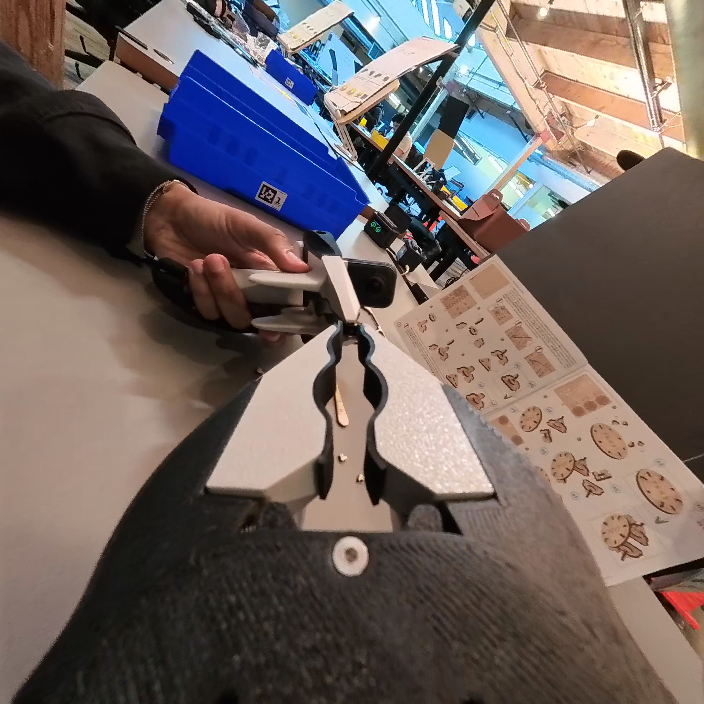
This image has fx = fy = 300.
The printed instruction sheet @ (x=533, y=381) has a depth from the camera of 35.2cm.
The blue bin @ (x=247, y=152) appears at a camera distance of 39.6cm.
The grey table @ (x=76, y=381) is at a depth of 17.1cm.
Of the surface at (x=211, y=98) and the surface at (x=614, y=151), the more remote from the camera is the surface at (x=614, y=151).
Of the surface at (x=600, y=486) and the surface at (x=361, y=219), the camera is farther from the surface at (x=361, y=219).
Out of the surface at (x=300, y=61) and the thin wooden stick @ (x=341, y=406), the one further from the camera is the surface at (x=300, y=61).
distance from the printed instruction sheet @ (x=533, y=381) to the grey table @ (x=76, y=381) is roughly 41.8cm
